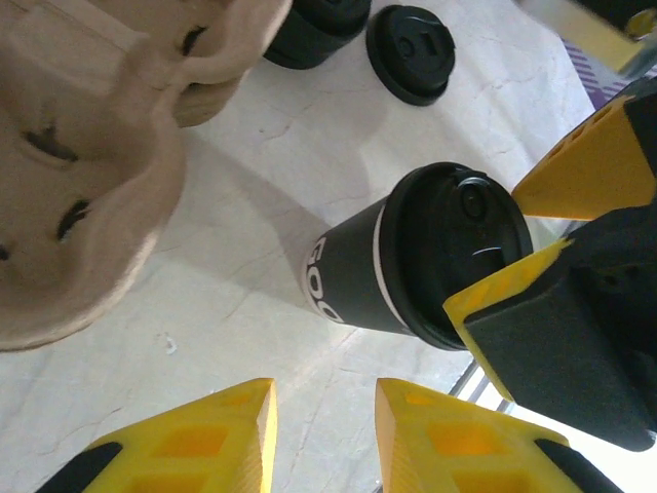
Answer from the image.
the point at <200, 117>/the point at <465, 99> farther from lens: point at <465, 99>
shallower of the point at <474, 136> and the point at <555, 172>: point at <555, 172>
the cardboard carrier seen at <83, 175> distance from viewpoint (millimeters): 172
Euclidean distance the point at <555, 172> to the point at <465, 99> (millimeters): 233
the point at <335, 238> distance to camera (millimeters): 229
